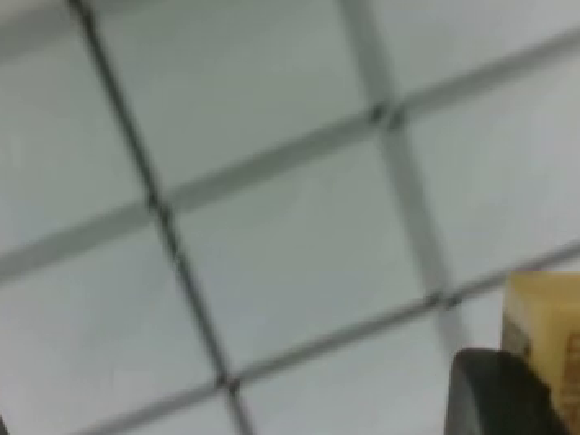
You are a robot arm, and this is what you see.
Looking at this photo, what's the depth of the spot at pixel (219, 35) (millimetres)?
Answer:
203
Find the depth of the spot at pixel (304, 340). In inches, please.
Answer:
8.9
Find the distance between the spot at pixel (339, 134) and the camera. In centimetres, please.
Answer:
21.3
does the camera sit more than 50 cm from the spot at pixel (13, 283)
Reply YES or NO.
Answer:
NO
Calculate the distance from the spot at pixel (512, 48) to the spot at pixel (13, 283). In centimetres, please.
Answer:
11.8
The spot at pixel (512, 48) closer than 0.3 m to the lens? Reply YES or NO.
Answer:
YES
